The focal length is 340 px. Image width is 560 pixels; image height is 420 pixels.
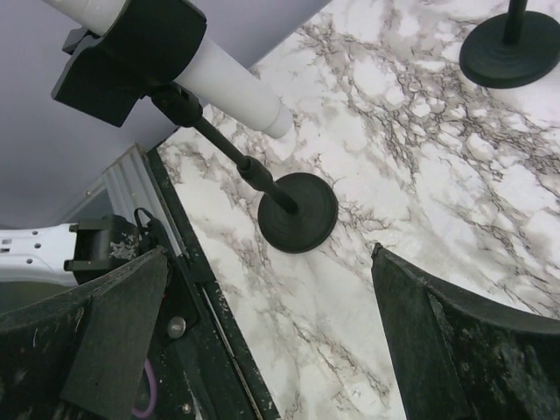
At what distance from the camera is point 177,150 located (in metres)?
0.62

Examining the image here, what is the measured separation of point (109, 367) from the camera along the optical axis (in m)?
0.10

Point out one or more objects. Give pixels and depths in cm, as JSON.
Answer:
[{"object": "clip", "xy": [130, 52], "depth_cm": 18.9}]

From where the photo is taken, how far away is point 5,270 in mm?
365

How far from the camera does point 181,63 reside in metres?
0.20

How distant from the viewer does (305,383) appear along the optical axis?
1.245ft

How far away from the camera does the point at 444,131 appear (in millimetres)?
423

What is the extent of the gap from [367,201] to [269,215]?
130 mm

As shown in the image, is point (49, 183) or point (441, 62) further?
point (49, 183)

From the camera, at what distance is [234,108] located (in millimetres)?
253

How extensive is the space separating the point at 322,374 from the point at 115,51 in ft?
1.17

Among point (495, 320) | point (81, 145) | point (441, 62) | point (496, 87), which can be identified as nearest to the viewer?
point (495, 320)

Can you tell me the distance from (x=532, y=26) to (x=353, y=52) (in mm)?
229

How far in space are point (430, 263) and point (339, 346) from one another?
134 mm

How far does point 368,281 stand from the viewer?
39.3cm

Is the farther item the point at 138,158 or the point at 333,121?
the point at 138,158

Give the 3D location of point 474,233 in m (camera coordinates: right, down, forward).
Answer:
(0.207, 0.023, 0.366)

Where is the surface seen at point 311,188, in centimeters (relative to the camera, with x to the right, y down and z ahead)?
(3.8, -3.1, 45.5)
